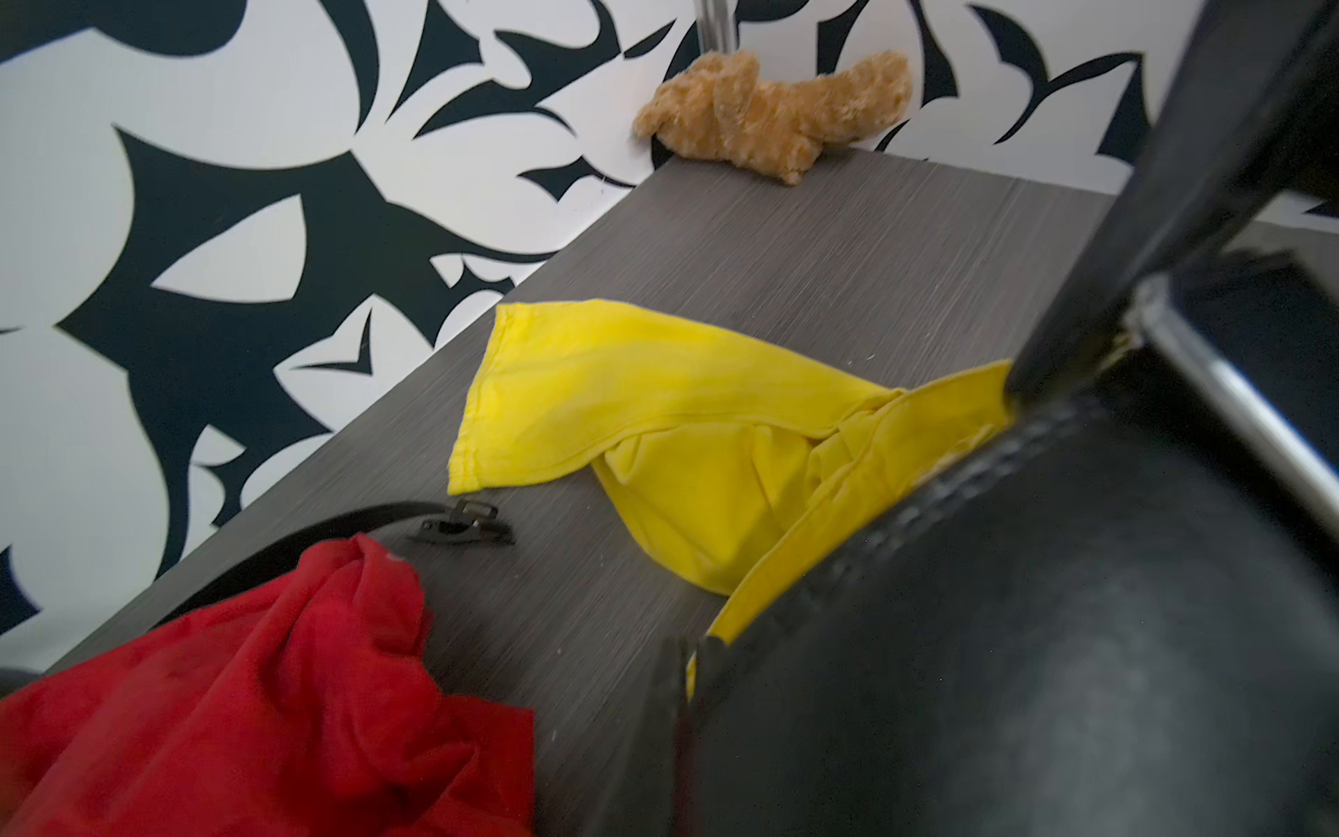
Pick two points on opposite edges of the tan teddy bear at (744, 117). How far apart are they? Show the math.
Physical size ≈ 31.5 cm
Opposite edges: (636, 117), (901, 117)
Size in pixels = 901 - 636 = 265 px
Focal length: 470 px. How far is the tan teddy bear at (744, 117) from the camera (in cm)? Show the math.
Distance = focal length * physical size / size in pixels = 470 * 31.5 / 265 = 55.9 cm
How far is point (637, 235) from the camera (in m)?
0.570
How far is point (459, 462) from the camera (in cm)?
40.0
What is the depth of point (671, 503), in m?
0.304
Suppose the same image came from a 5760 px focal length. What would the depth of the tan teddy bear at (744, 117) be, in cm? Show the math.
Distance = focal length * physical size / size in pixels = 5760 * 31.5 / 265 = 684.7 cm
